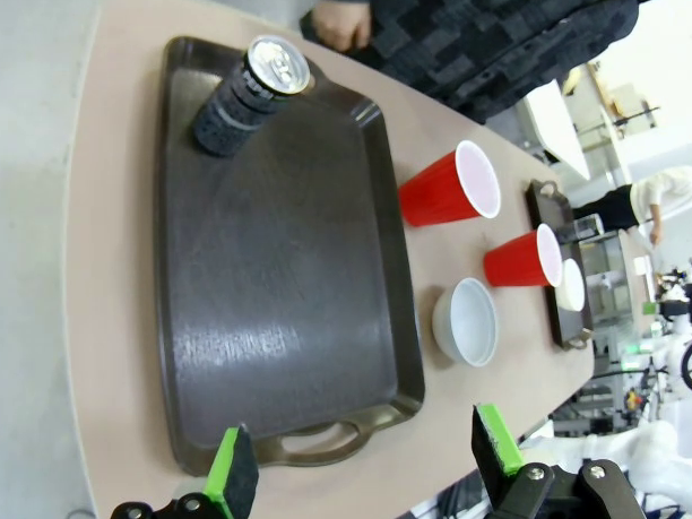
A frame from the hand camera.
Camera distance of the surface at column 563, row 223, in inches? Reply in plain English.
The camera sees the surface at column 563, row 223 at a depth of 34.5 inches.
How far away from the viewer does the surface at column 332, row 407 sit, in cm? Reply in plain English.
From the lens, the surface at column 332, row 407 is about 39.3 centimetres away.
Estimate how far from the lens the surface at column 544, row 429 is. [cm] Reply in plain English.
The z-distance from the camera to the surface at column 544, row 429 is 102.5 centimetres.
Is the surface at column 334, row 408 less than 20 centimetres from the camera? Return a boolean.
False
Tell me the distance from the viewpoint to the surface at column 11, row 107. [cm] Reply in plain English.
In this image, the depth of the surface at column 11, row 107 is roughly 75.9 centimetres.
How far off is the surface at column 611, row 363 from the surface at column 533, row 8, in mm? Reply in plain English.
The real-world distance between the surface at column 533, row 8 and the surface at column 611, row 363 is approximately 2649 millimetres.
